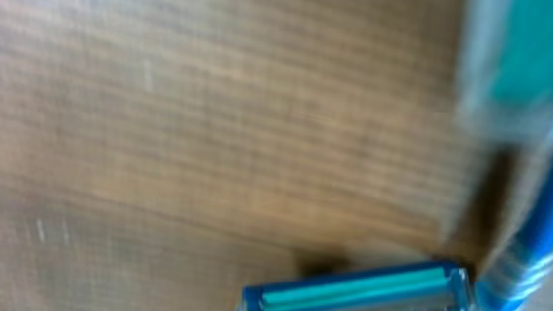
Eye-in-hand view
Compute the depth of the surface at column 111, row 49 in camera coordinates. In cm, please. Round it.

8 cm

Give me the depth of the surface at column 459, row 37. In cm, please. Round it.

7 cm

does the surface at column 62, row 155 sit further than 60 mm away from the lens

Yes

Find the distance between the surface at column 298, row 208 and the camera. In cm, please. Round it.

8 cm

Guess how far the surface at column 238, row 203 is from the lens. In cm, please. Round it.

9 cm

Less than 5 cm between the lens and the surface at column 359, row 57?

No

